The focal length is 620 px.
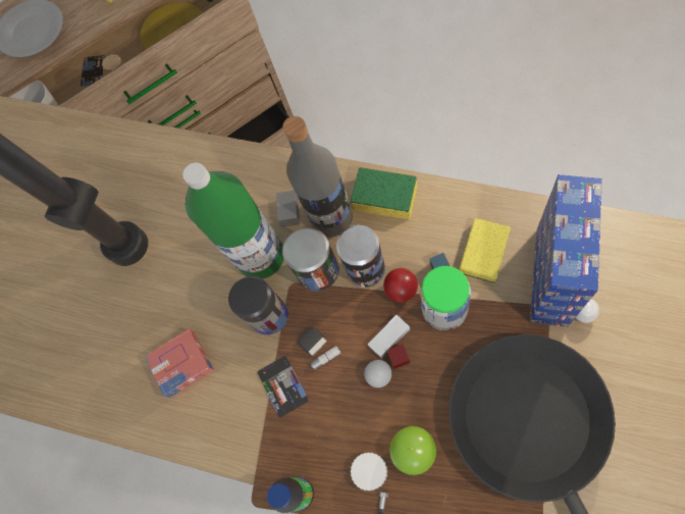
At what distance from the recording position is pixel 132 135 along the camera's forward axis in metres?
1.221

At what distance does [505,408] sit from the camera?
93.8 centimetres

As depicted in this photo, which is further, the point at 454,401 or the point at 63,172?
the point at 63,172

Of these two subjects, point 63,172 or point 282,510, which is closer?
point 282,510

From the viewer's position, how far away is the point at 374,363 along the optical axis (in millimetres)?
958

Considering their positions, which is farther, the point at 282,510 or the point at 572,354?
the point at 572,354

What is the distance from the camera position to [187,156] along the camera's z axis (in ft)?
3.890

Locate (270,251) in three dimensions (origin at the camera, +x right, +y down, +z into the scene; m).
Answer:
(-0.117, -0.009, 1.013)

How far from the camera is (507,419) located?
3.058ft

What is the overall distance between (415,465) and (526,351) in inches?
9.77

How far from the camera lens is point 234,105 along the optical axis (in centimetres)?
184.8

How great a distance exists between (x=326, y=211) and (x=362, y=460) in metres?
0.387

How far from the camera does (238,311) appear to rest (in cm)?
93.1

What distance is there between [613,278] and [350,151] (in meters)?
1.190

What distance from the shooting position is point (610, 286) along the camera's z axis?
3.224 feet

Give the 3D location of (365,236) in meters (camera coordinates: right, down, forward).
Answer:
(0.035, -0.032, 0.944)

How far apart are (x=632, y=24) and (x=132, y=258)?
1.827 meters

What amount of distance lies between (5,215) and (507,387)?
966 millimetres

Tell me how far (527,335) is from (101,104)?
1.076 meters

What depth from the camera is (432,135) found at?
2009 millimetres

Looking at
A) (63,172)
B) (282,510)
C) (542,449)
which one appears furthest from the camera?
(63,172)

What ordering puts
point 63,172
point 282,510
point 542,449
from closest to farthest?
point 282,510
point 542,449
point 63,172

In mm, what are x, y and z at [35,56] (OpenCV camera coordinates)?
(-683, -446, 1414)
